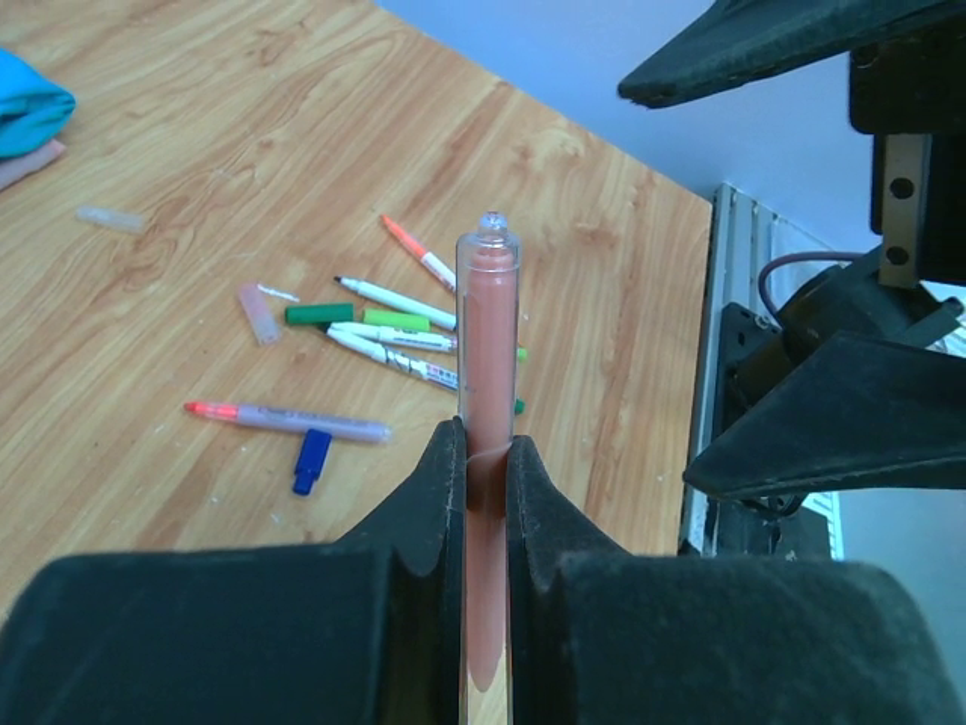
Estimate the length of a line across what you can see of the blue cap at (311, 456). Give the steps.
Physical span ≈ 3.3 cm
Edges: (301, 494), (319, 431)
Span in pixels = √((319 − 301)² + (494 − 431)²) = 66 px
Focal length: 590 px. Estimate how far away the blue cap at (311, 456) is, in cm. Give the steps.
Depth = focal length × physical span / span in pixels = 590 × 3.3 / 66 = 29.5 cm
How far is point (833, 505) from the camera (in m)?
0.451
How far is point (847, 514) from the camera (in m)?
0.454
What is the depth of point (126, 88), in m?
0.398
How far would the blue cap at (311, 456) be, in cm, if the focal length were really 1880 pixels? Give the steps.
Depth = focal length × physical span / span in pixels = 1880 × 3.3 / 66 = 94.0 cm
